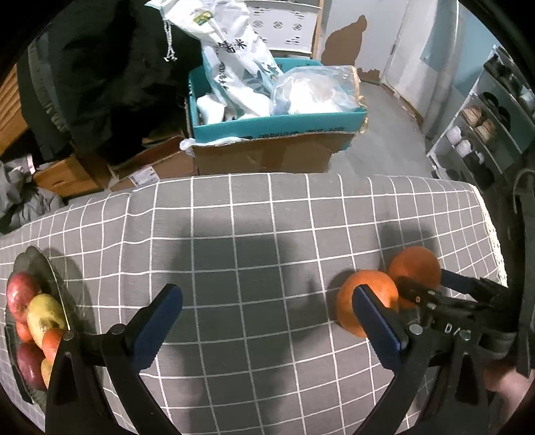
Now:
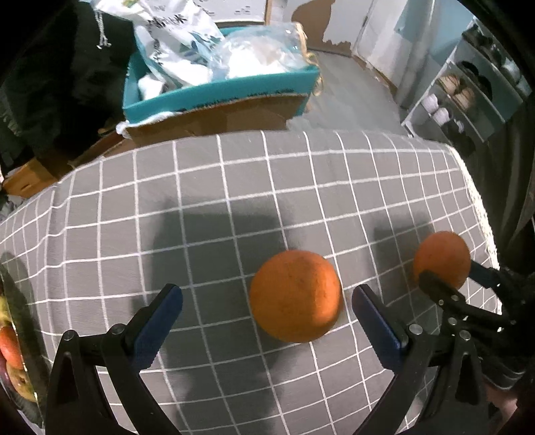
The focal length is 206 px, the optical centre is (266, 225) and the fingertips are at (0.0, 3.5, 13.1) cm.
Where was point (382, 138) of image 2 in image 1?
[420, 182]
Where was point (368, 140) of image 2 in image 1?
[411, 183]
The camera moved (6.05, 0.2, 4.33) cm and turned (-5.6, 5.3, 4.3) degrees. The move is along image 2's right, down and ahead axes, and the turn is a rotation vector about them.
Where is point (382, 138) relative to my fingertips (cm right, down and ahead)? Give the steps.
In image 1: (420, 182)
Lens distortion: too large to triangulate
Estimated depth ≈ 20.2 cm
Right of the camera ≈ 13.9 cm
Down from the camera ≈ -10.4 cm
From the fingertips = (right, down, depth) - fingertips = (13.9, -10.4, 20.2) - (0.0, 3.5, 13.1) = (13.9, -13.9, 7.1) cm
Between the fingers? no
